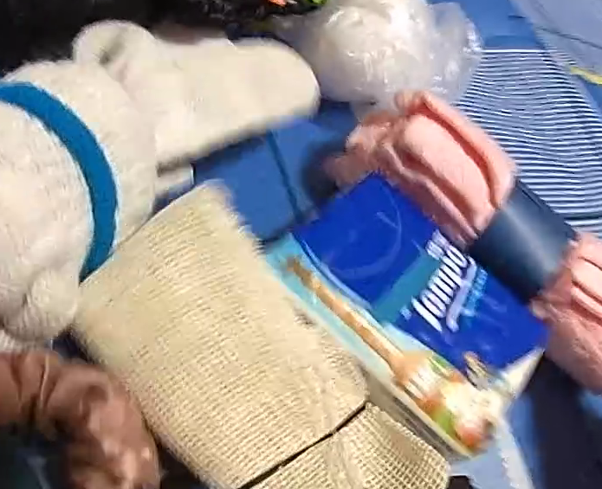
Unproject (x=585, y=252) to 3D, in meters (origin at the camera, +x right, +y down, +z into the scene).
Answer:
(0.088, -0.001, 0.149)

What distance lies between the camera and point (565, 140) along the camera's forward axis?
244 millimetres

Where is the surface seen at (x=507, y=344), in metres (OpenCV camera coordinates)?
(0.054, 0.025, 0.131)

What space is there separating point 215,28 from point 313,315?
0.121 meters

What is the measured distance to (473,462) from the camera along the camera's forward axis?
138mm

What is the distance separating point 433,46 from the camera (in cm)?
20.1

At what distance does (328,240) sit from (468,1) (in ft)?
0.742

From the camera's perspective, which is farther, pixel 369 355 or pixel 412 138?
pixel 412 138

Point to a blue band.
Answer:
(92, 161)

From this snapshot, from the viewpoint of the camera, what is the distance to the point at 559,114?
25.2cm

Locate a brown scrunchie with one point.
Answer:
[15,485]

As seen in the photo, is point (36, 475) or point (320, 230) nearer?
point (36, 475)

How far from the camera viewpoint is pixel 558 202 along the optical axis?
216 mm

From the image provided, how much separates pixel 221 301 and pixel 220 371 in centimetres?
1.6

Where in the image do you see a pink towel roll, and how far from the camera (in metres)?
(508, 224), 0.149 metres

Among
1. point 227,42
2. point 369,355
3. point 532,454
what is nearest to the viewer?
point 369,355

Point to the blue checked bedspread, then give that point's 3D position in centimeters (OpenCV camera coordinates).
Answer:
(595,27), at (23.8, -19.4, 37.2)

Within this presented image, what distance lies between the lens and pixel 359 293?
0.129 meters

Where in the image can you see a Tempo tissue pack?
(422, 295)

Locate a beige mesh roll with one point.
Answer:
(240, 374)

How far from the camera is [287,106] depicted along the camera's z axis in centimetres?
17.8

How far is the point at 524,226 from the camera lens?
0.150m

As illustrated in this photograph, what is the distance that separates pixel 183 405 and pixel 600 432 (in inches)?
5.63
